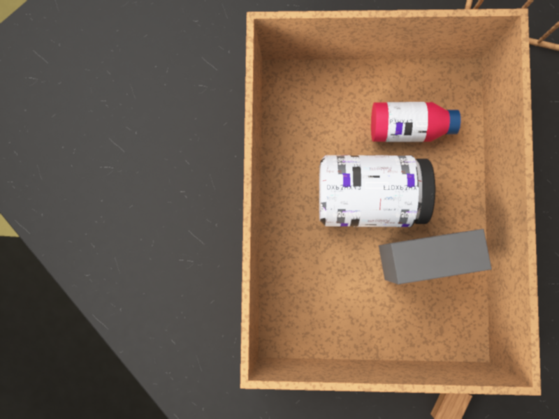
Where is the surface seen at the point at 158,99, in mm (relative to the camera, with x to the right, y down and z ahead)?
(-160, -146, 670)

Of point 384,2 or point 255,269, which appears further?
point 384,2

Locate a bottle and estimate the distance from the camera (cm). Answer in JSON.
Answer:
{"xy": [412, 121], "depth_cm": 60.1}

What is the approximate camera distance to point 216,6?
678mm

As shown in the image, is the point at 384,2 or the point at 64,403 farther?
the point at 64,403

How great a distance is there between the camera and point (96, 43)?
0.681 m

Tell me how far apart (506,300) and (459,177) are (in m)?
0.164

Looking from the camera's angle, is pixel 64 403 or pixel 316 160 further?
pixel 64 403

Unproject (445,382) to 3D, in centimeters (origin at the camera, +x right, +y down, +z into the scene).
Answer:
(17.0, 17.8, 51.8)

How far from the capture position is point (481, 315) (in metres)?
0.624

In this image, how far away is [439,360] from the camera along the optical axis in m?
0.621

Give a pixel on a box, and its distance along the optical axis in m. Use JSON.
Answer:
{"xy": [435, 257], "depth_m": 0.540}

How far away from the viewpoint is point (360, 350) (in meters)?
0.627

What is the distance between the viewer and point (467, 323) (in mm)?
624

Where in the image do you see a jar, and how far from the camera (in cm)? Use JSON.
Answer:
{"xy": [376, 190], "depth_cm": 55.9}

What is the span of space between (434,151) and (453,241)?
150 millimetres

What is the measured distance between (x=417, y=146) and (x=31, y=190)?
0.508 meters

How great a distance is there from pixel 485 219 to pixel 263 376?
337 mm

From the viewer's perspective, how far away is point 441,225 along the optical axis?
2.085 ft

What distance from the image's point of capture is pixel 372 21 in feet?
1.816
